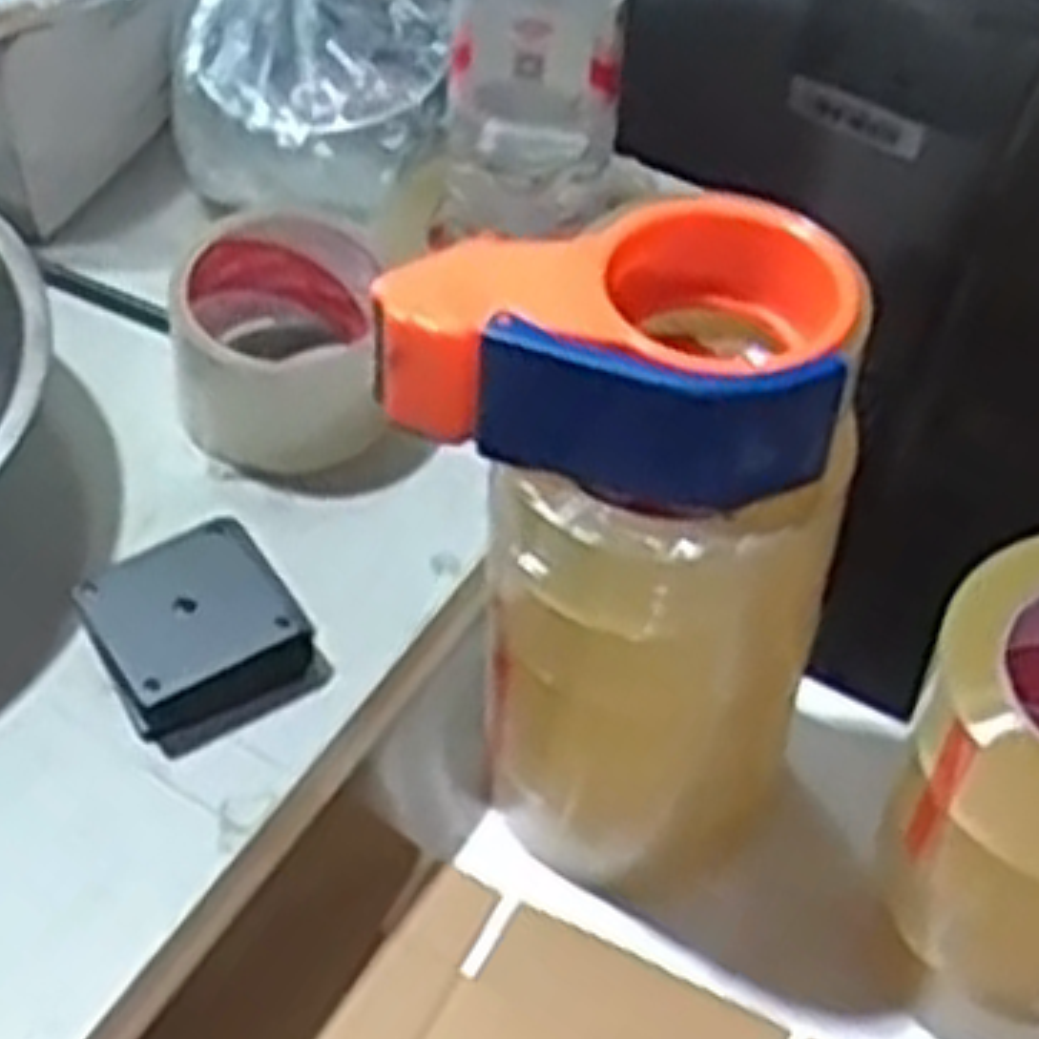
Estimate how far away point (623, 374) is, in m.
0.543
